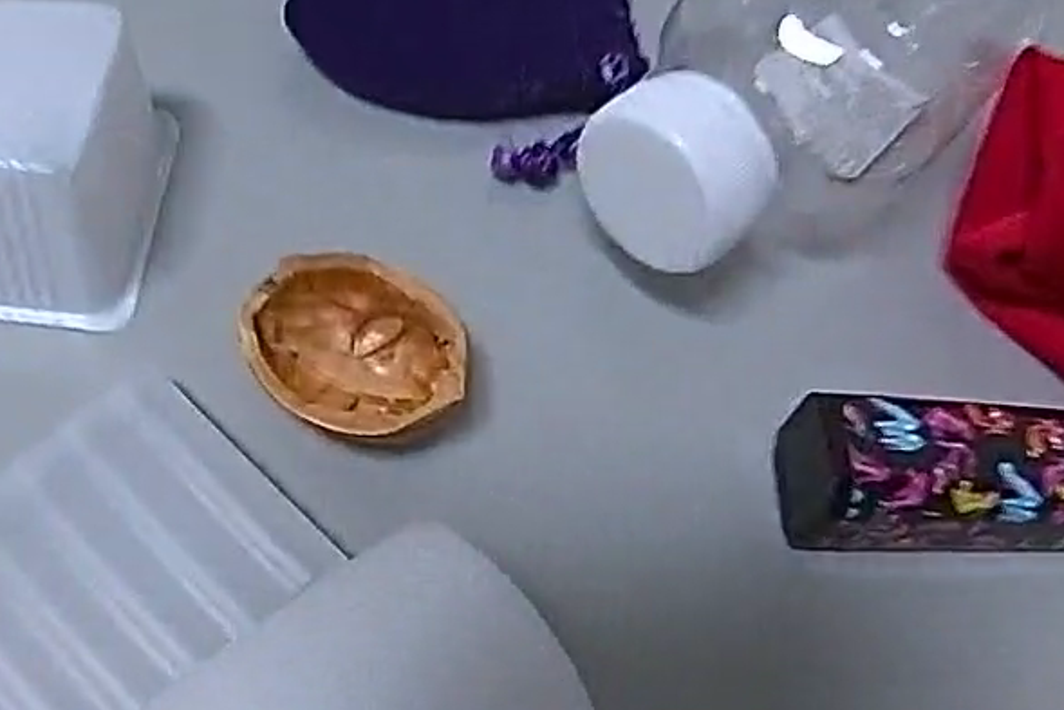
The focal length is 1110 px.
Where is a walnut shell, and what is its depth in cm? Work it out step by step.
Location: (367, 349)
Edge pixels: (244, 303), (467, 394)
Span in pixels = √((467 − 244)² + (394 − 303)²) = 241 px
Actual span ≈ 3.8 cm
Depth = focal length × actual span / span in pixels = 1110 × 3.8 / 241 = 17.5 cm
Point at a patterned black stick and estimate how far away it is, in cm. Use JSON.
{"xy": [1023, 470], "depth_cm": 16.8}
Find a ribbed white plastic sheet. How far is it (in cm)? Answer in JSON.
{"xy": [15, 642], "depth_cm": 16.1}
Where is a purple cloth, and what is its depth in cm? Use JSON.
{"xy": [465, 0], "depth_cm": 21.4}
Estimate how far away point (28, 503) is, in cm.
17.0
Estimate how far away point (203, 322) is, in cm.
19.2
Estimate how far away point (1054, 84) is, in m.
0.180
